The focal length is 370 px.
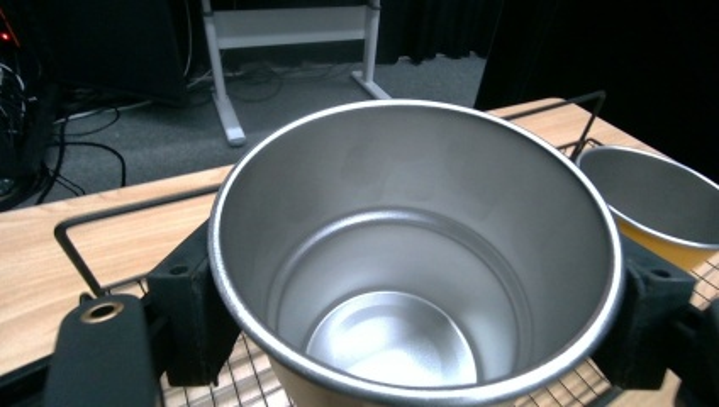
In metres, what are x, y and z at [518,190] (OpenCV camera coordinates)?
(0.037, -0.003, 0.086)

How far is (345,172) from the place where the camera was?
9.4 cm

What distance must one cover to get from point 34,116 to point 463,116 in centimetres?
176.3

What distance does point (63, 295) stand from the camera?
252mm

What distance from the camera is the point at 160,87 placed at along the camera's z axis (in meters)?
1.386

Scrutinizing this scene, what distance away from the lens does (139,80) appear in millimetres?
1385

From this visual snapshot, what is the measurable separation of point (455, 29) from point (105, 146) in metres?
1.942

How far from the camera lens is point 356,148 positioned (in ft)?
0.301

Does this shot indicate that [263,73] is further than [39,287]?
Yes

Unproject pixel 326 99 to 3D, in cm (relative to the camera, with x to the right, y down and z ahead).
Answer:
(-16.3, -51.3, 180.5)

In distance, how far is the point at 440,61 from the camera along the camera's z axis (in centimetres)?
227.0

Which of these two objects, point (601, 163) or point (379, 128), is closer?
point (379, 128)

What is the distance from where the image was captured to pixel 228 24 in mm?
1472

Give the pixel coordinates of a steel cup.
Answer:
[407, 255]

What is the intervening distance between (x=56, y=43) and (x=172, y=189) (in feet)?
5.049

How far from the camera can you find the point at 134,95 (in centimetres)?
144.8

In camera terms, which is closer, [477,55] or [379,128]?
[379,128]

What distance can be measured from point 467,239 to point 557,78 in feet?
4.288
